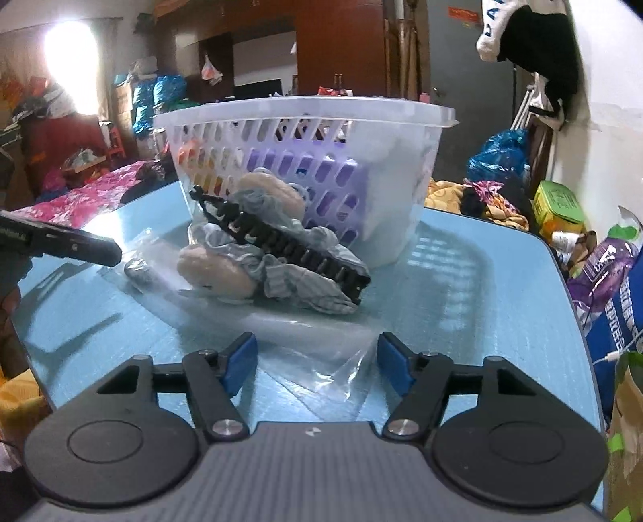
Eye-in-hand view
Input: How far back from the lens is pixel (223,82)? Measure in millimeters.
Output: 2712 millimeters.
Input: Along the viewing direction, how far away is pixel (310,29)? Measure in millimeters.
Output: 1910 millimeters.
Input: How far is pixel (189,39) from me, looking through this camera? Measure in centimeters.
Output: 228.3 centimeters.
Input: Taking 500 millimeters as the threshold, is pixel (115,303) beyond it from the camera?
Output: No.
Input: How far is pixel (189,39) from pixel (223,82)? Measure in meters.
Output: 0.687 meters.
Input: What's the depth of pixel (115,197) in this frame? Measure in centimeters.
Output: 119.3 centimeters.
